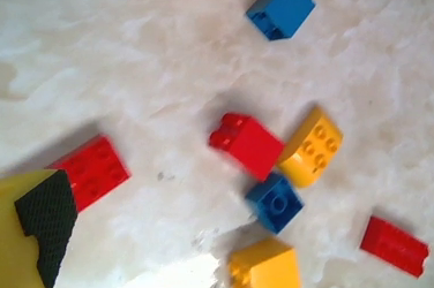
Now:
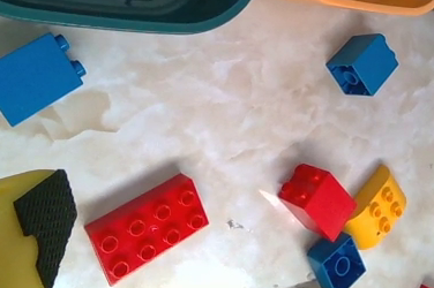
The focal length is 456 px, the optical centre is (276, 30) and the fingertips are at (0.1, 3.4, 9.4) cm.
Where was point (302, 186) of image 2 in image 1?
[226, 132]
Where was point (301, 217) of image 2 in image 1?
[234, 162]
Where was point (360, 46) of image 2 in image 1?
out of view
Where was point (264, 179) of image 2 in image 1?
[192, 130]
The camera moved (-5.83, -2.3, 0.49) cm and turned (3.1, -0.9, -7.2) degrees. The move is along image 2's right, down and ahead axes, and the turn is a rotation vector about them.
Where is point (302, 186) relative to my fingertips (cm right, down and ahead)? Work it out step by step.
In image 1: (226, 132)
Lens distortion: small
Without the rotation = (226, 132) rotated by (-3.1, 0.9, 7.2) degrees = (219, 151)
Parallax in x = 219 − 302 = -83 px
Pixels from centre = 219 − 276 = -57 px
Depth = (focal length × move right − pixels from centre × move ahead) ÷ parallax = (456 × (-5.83) − (-57) × 0.49) ÷ (-83) = (-2658.48 − (-27.93)) ÷ (-83) = -2630.55 ÷ (-83) = 31.7 cm
Right of the camera = (x − centre x) × depth ÷ focal length = (302 − 276) × 31.7 ÷ 456 = 1.8 cm
Down from the camera = (y − centre y) × depth ÷ focal length = (186 − 30) × 31.7 ÷ 456 = 10.8 cm
Offset = (right, down, depth) − fingertips = (1.8, 10.8, 31.7) − (0.1, 3.4, 9.4) = (1.7, 7.4, 22.3) cm
If I closed now, would that point be between the fingertips? no
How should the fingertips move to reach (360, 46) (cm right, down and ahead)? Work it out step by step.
In image 1: out of view, so can't triangulate
Depth by eye ≈ 35.0 cm
Right of the camera = (x − centre x) × depth ÷ focal length = (360 − 276) × 35.0 ÷ 456 = 6.4 cm
Down from the camera = (y − centre y) × depth ÷ focal length = (46 − 30) × 35.0 ÷ 456 = 1.2 cm
Offset = (right, down, depth) − fingertips = (6.4, 1.2, 35.0) − (0.1, 3.4, 9.4) = (6.3, -2.2, 25.6) cm
If I closed now, would that point be between the fingertips? no
